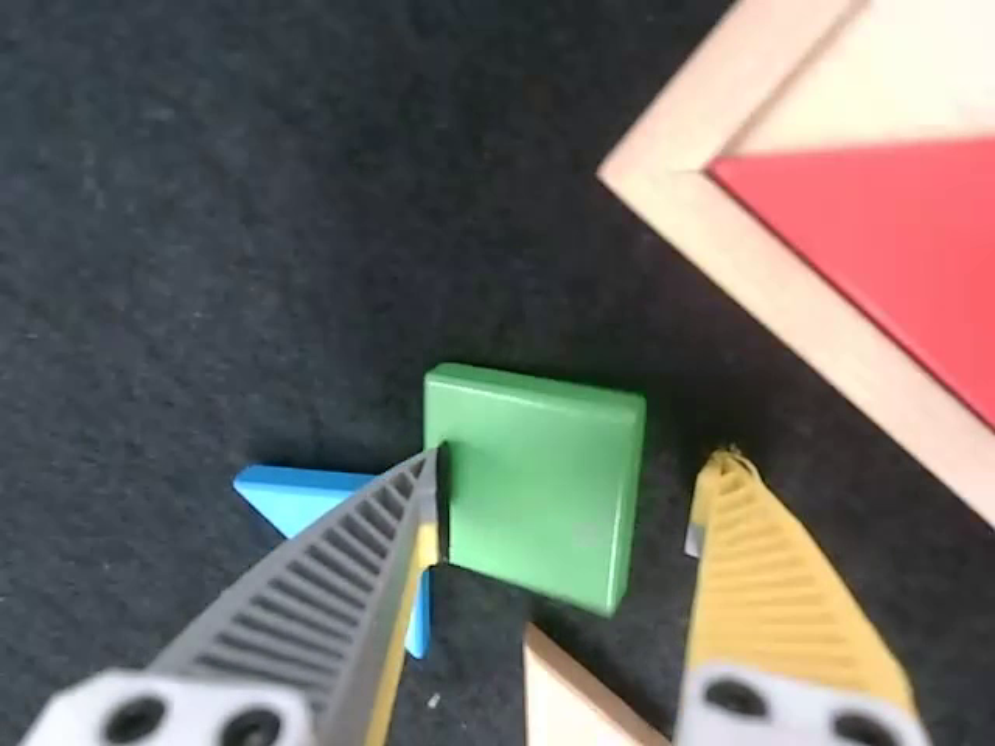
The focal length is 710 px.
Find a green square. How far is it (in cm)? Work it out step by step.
Pixel: (544, 451)
Edge pixels: (449, 475), (635, 507)
Apparent size = √((635 − 449)² + (507 − 475)²) = 189 px
Real size ≈ 3.0 cm
Depth = focal length × real size / apparent size = 710 × 3.0 / 189 = 11.3 cm
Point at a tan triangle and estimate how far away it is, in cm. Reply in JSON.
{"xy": [571, 707], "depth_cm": 11.9}
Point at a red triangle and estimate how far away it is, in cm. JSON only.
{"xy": [893, 221], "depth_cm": 9.3}
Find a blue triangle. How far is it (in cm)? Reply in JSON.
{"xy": [291, 498], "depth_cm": 11.6}
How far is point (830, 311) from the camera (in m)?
0.095
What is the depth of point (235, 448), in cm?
11.8
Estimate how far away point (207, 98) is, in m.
0.100
